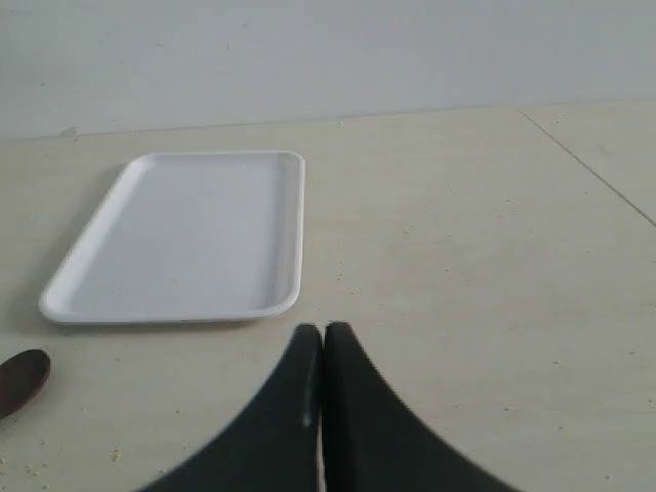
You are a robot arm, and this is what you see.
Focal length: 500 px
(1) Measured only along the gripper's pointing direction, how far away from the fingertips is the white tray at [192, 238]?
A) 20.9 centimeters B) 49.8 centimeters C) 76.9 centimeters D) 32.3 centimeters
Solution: D
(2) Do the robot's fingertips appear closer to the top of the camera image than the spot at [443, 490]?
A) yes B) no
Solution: A
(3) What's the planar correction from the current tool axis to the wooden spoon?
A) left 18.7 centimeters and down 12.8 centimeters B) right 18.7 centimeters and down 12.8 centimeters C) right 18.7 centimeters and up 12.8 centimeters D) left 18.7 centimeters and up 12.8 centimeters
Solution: A
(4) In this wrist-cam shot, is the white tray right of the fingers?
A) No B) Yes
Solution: A
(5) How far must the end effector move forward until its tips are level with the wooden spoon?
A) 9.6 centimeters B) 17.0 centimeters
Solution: B
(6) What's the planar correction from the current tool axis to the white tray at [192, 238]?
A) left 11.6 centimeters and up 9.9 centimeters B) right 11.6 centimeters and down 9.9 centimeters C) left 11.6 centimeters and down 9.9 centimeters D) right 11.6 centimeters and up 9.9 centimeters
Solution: C
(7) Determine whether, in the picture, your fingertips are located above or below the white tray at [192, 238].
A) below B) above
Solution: A
